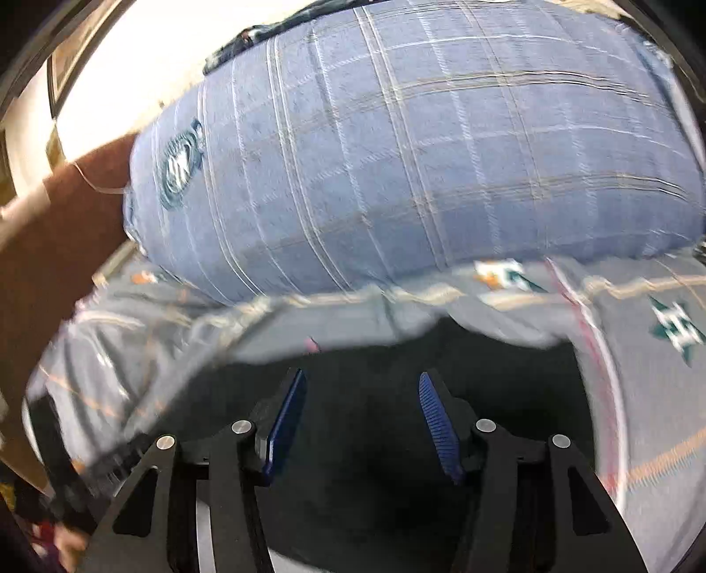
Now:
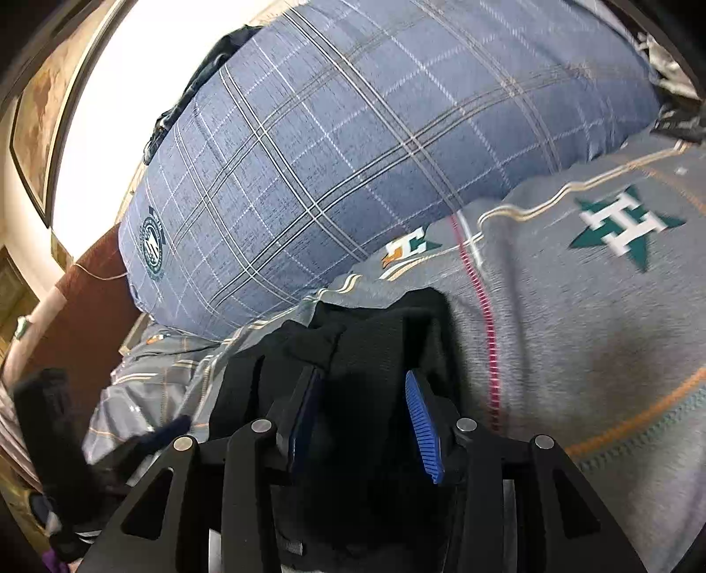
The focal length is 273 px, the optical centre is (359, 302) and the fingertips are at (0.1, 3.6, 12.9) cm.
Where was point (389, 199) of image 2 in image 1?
[499, 226]
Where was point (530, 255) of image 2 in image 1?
[623, 330]
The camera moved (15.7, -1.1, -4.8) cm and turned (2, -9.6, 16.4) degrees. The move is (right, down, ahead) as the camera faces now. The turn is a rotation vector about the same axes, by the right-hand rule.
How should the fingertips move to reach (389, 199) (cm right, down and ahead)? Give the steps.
Match in image 1: (499, 226)
Lens distortion: too large to triangulate
Estimated depth ≈ 32.7 cm
Right of the camera ≈ 3.8 cm
Down from the camera ≈ -13.1 cm
Offset = (right, down, depth) - fingertips = (3.8, -13.1, 32.7) - (0.1, 3.6, 12.9) = (3.7, -16.7, 19.8) cm
Between the fingers? no
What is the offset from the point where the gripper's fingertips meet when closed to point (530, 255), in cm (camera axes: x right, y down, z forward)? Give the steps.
Match in image 1: (623, 330)
Lens distortion: too large to triangulate
Estimated depth ≈ 17.0 cm
Right of the camera ≈ 12.6 cm
Down from the camera ≈ -3.5 cm
Offset = (right, down, depth) - fingertips = (12.6, -3.5, 17.0) - (0.1, 3.6, 12.9) = (12.5, -7.1, 4.1) cm
Between the fingers? no
